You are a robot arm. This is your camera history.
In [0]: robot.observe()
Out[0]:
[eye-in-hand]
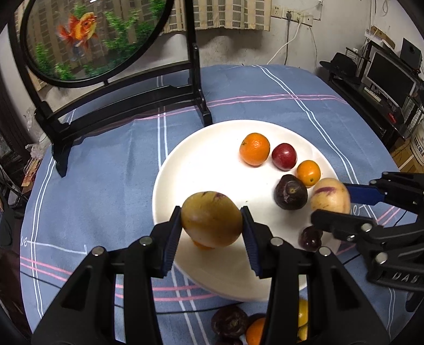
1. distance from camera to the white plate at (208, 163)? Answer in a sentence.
I'd say 241 mm.
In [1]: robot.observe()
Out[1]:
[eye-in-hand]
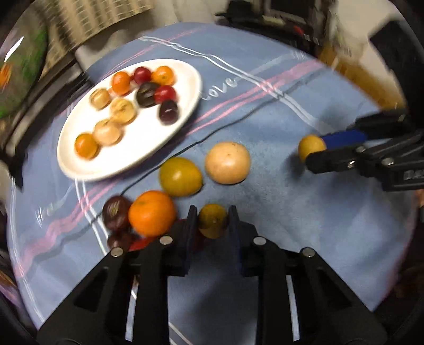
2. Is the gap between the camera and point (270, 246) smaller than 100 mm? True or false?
True.
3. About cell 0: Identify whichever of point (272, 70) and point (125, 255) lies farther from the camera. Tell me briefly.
Point (272, 70).
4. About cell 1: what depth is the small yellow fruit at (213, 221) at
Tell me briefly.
115 mm from the camera.
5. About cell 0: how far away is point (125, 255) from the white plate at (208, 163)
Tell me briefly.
Estimated: 188 mm.
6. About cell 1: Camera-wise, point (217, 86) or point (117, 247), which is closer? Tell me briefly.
Point (117, 247), I think.
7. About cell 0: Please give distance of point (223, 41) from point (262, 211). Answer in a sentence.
That's roughly 933 mm.
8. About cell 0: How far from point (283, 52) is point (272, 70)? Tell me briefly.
626 mm
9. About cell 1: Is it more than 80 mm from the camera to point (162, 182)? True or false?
True.
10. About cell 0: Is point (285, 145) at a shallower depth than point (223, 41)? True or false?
True.
